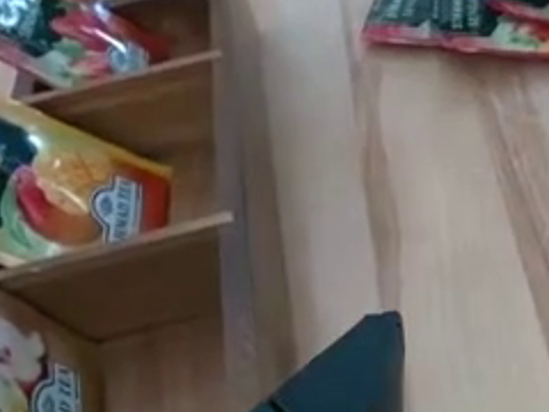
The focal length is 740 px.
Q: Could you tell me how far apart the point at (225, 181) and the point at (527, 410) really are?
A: 11 cm.
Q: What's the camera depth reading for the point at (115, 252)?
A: 21 cm.
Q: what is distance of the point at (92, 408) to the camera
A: 23 cm.
